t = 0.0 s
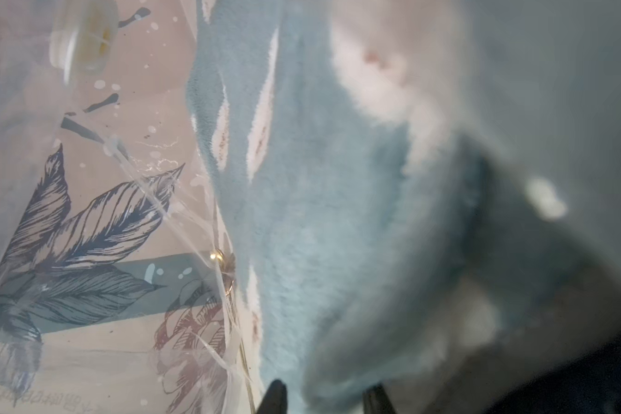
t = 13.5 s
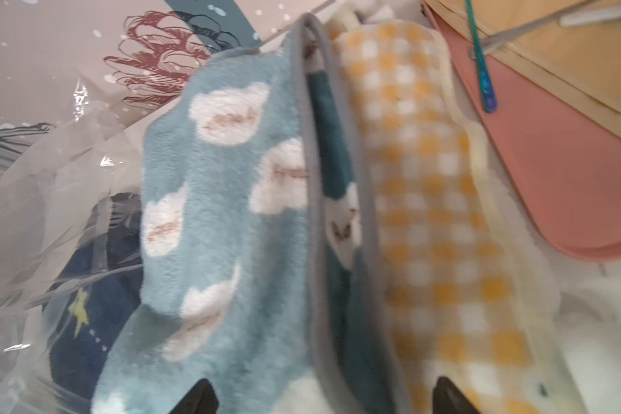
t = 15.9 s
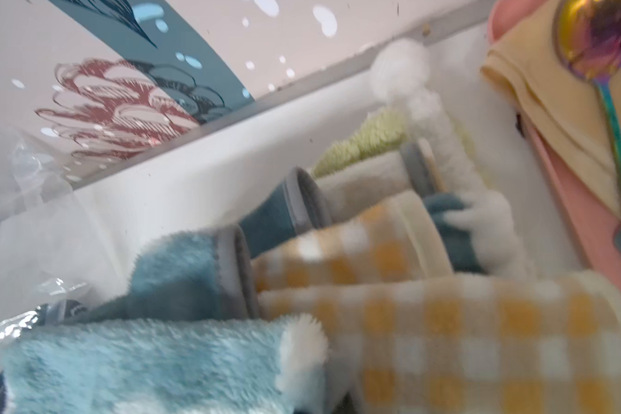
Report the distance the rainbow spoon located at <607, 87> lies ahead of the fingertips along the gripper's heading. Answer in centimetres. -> 13.2
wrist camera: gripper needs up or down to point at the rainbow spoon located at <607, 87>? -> up
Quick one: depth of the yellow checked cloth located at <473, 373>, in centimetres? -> 10.5
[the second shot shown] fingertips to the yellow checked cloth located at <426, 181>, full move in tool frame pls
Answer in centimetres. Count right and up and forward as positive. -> [6.7, 1.8, 12.4]
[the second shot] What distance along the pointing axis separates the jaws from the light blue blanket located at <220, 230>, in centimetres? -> 11.7
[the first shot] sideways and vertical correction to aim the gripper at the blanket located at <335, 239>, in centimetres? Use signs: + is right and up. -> [0.4, 4.4]
